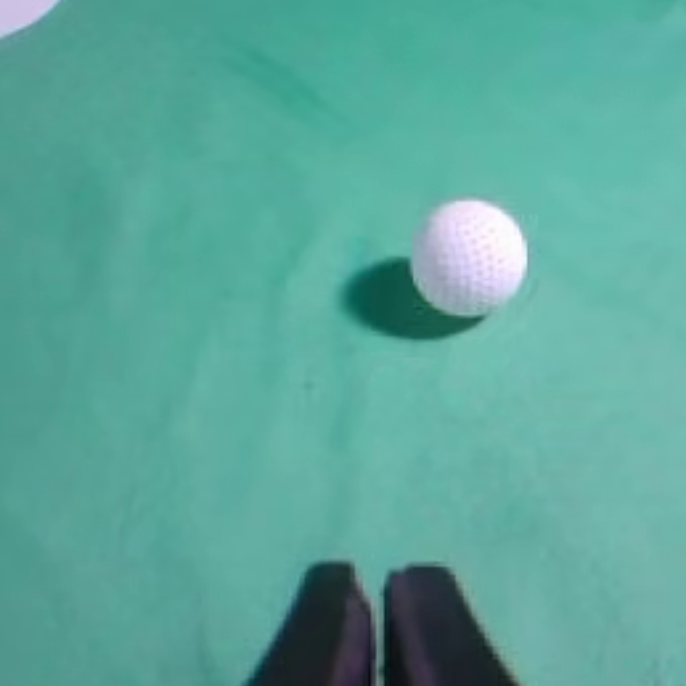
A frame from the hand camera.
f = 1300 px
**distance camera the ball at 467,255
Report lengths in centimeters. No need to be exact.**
44cm

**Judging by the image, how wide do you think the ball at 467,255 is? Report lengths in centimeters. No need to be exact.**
4cm

